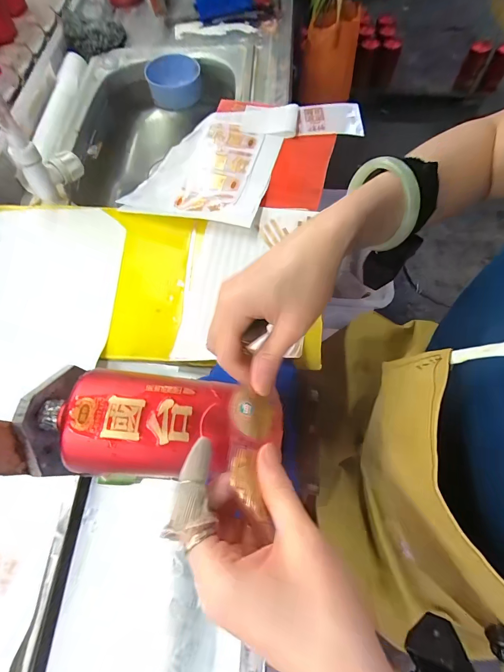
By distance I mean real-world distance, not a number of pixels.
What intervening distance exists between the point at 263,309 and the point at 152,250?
0.298 meters

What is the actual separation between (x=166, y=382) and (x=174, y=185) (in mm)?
364

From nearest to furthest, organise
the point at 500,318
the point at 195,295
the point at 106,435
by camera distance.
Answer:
the point at 106,435 < the point at 500,318 < the point at 195,295

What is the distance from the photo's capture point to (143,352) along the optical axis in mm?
395

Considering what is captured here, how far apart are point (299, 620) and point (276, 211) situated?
0.444 meters

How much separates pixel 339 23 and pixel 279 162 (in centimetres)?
57.0

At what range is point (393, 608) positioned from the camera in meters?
0.364

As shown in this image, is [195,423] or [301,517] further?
[195,423]

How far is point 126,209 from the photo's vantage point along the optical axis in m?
0.485

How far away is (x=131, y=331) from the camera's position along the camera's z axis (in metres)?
0.409

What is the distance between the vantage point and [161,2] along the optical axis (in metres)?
0.673

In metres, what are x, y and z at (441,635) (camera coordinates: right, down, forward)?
(0.132, 0.209, 0.217)

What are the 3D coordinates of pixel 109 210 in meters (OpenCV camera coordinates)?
(-0.221, -0.194, 0.482)

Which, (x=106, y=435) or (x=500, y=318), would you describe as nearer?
(x=106, y=435)

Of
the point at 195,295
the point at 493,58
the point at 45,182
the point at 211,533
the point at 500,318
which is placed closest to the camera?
the point at 211,533

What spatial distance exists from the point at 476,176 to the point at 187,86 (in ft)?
1.988

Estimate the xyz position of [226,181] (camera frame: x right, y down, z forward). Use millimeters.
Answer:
(-41, -248, 498)

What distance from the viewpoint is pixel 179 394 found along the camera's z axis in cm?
24.9

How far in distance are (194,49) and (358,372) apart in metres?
0.757

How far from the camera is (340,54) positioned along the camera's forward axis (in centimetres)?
87.0

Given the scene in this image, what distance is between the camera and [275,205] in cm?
46.5

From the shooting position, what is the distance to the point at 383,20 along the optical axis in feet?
5.127

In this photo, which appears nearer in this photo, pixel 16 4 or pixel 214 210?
pixel 214 210
